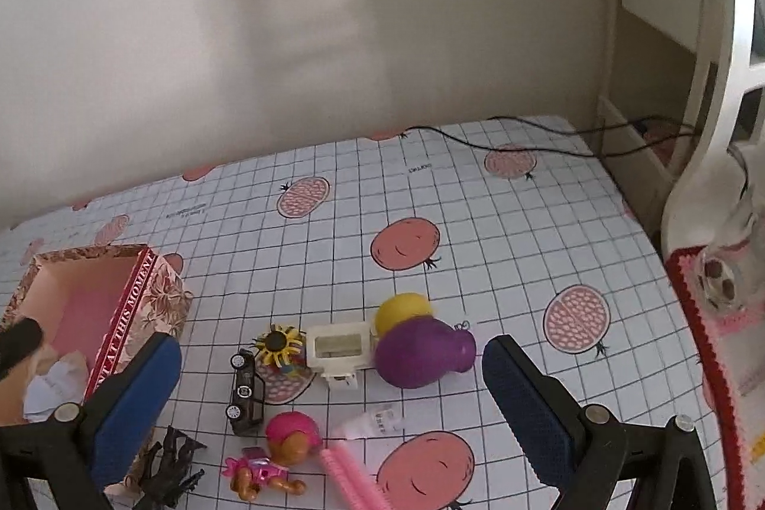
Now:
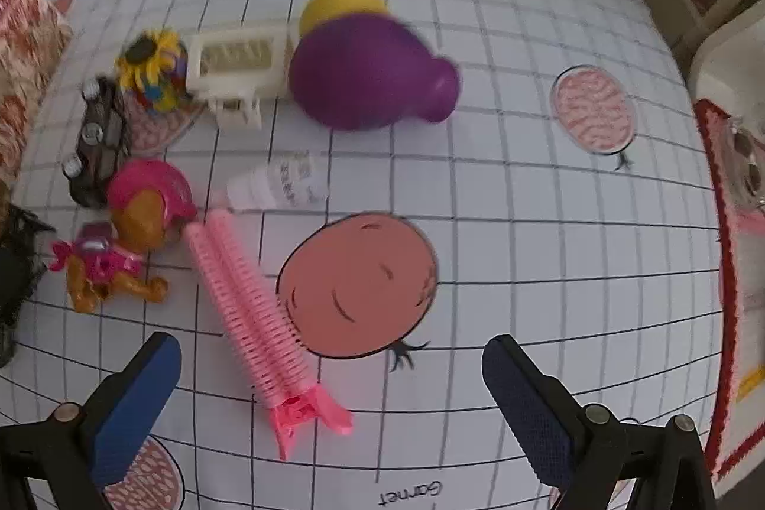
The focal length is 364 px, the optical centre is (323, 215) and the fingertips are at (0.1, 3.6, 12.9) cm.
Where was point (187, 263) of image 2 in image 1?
[319, 471]
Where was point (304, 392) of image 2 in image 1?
out of view
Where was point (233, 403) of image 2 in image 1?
out of view
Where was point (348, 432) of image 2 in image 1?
out of view
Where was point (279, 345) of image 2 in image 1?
out of view
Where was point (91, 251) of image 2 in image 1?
[258, 465]
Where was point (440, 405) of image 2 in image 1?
out of view
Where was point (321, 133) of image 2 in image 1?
[396, 388]
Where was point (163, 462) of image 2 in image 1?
out of view
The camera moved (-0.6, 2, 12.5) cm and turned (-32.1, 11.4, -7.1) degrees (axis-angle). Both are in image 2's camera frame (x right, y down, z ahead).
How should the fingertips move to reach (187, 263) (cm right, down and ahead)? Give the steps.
In image 1: (319, 471)
Lens distortion: noticeable, but triangulation still works here
Corrected for the turn = (319, 471) rotated by (32.1, -11.4, 7.1) degrees = (236, 231)
Disparity in x = 236 - 187 = 49 px
Pixels from centre = 236 - 323 = -87 px
Depth = (focal length * move right - pixels from centre * move ahead) / disparity = (364 * (-0.6) - (-87) * 12.5) / 49 = (-218.4 - (-1087.5)) / 49 = 869.1 / 49 = 17.7 cm
Right of the camera ~ -7.0 cm
Down from the camera ~ 2.5 cm
Offset = (right, down, depth) - fingertips = (-7.0, 2.5, 17.7) - (0.1, 3.6, 12.9) = (-7.1, -1.1, 4.8) cm
Is that point where the fingertips would close? no
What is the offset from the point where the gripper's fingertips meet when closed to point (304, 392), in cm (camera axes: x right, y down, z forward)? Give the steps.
In image 1: out of view, so can't triangulate
Depth ~ 14.0 cm
Right of the camera ~ -0.8 cm
Down from the camera ~ 7.5 cm
Offset = (right, down, depth) - fingertips = (-0.8, 7.5, 14.0) - (0.1, 3.6, 12.9) = (-0.9, 3.9, 1.1) cm
Is that point where the fingertips would close? no
